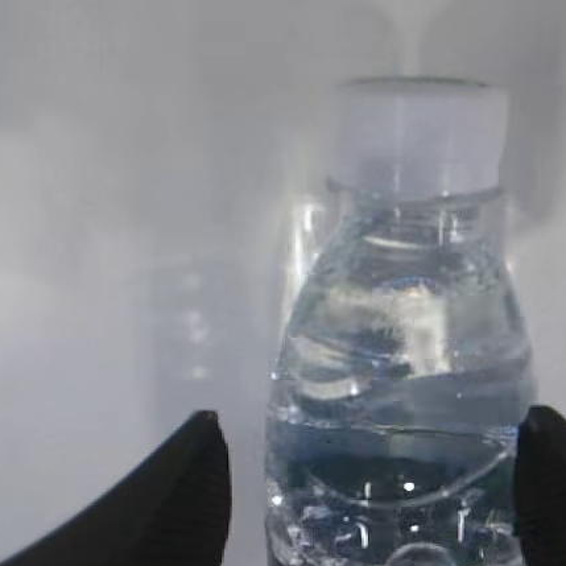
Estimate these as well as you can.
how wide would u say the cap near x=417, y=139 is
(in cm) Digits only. 2.6
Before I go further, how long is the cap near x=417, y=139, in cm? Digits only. 3.8
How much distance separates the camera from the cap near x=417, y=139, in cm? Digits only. 14.2
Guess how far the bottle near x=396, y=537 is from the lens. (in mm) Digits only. 123
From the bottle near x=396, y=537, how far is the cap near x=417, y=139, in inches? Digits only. 3.2
